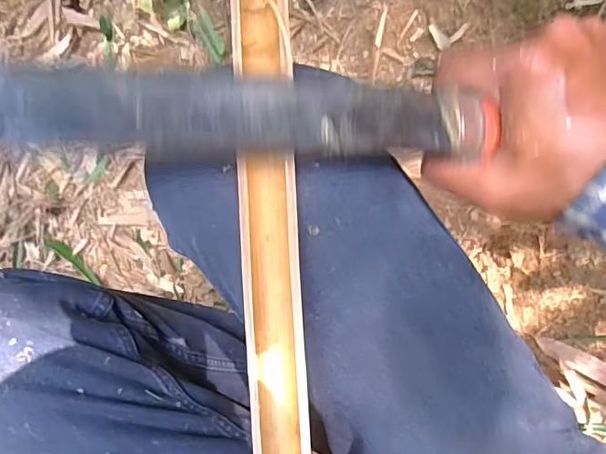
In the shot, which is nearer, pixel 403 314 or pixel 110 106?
pixel 110 106

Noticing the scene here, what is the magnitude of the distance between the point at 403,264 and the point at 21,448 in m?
0.270

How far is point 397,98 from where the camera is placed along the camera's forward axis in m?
0.266

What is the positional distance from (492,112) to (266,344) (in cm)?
15.2

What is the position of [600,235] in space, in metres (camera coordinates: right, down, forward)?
(0.140, 0.006, 0.252)

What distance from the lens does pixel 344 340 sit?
0.271 meters

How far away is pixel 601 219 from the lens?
24.7 cm

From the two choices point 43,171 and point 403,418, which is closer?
point 403,418

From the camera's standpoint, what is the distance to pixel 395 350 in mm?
271

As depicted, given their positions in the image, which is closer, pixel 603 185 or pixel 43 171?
pixel 603 185

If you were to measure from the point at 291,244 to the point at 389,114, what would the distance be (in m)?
0.077

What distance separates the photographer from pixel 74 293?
0.386 m

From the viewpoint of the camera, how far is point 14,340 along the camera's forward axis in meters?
0.336

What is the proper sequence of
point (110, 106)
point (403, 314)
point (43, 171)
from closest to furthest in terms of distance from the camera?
point (110, 106) → point (403, 314) → point (43, 171)

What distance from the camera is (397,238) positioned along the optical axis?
0.903ft

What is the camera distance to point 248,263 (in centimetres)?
24.0

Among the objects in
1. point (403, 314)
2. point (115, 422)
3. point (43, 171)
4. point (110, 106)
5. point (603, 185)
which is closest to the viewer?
point (110, 106)

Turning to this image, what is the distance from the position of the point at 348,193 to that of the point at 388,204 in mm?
24

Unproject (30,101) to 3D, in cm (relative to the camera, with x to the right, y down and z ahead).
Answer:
(-10.4, -4.6, 21.1)

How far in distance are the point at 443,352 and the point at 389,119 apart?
12.2 cm

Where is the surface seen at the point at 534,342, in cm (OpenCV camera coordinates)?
(26.7, 13.5, 59.4)

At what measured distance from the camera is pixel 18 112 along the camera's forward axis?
20.7 centimetres

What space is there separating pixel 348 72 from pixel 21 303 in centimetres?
65.5
